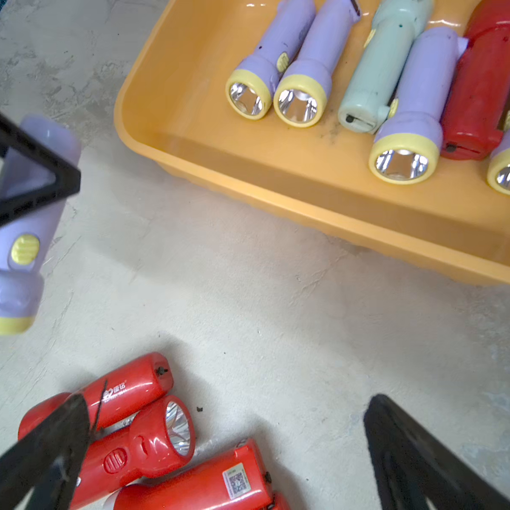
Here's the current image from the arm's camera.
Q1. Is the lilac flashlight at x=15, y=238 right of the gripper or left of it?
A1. left

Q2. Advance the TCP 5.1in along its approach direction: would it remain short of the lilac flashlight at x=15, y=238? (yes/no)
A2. No

